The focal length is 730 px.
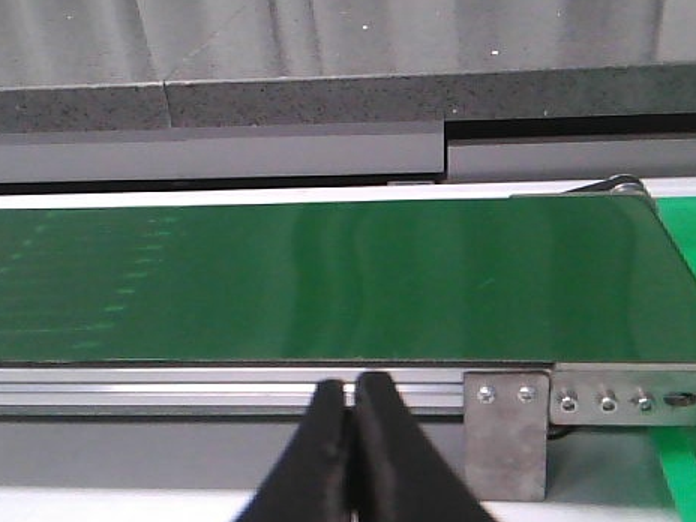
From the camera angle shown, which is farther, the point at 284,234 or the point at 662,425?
the point at 284,234

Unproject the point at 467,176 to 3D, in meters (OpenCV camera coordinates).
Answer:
(0.100, -0.071, 0.612)

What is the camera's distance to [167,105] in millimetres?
591

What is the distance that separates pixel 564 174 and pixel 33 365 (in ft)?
1.421

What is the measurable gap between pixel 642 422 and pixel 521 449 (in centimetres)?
5.0

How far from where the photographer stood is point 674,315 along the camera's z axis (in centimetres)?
31.5

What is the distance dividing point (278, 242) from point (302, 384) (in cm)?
10.9

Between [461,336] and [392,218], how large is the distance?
11.5 cm

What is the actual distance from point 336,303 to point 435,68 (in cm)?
28.9

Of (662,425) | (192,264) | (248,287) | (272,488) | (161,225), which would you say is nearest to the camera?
(272,488)

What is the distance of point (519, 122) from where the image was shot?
0.583m

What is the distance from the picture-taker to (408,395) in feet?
1.016

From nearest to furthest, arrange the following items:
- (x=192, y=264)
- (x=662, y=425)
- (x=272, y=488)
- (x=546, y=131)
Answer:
(x=272, y=488) < (x=662, y=425) < (x=192, y=264) < (x=546, y=131)

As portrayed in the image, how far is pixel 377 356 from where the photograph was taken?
0.311 metres

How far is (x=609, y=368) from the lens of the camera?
0.949ft

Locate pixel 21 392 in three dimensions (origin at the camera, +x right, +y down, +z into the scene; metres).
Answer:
(-0.145, 0.058, 0.334)

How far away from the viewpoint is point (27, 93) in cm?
59.4

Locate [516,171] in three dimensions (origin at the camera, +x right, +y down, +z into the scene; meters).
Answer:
(0.140, -0.074, 0.604)

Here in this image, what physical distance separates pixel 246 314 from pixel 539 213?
17.1 centimetres

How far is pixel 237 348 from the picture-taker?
324 millimetres

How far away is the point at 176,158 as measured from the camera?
2.043ft

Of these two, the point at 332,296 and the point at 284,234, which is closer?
the point at 332,296
